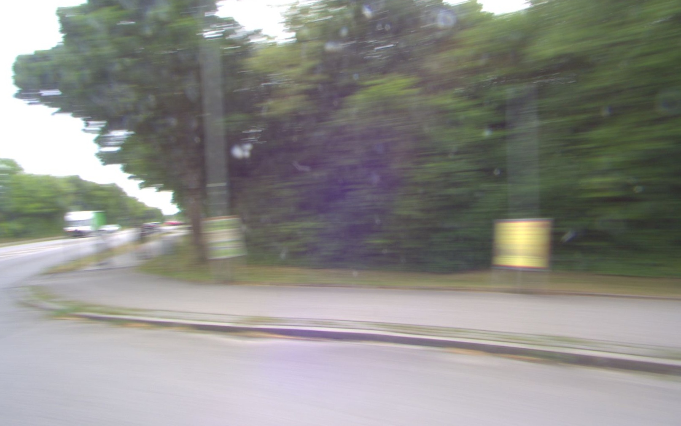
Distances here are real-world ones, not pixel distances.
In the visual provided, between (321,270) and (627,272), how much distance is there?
6562mm

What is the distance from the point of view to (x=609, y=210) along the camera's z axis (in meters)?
7.76

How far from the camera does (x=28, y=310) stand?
8160mm

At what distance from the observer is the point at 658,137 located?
7.24m

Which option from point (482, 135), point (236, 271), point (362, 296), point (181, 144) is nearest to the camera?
point (362, 296)

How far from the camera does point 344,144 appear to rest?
10643 mm

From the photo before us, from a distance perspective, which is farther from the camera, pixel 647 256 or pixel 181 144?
pixel 181 144

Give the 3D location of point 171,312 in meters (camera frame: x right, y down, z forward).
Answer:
(-2.85, 1.62, 6.94)

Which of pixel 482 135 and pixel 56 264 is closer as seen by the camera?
pixel 482 135

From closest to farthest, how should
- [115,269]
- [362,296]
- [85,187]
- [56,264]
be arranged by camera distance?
[362,296]
[115,269]
[56,264]
[85,187]

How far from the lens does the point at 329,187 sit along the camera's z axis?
11366mm

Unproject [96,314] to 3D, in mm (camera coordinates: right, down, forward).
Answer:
(-4239, 1697, 7127)

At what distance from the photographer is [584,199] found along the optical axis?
7.78 metres

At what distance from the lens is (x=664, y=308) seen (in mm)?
5666

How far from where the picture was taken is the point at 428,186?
354 inches

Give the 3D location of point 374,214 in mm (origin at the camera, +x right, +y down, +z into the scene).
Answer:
(784, 32, 9556)

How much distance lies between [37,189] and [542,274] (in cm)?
6237

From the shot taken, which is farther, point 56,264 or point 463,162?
point 56,264

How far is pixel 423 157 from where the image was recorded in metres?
9.35

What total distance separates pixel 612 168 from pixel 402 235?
4229 millimetres

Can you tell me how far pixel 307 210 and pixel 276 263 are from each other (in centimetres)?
223

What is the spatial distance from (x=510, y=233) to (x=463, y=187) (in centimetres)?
206

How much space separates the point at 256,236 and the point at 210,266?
73.5 inches
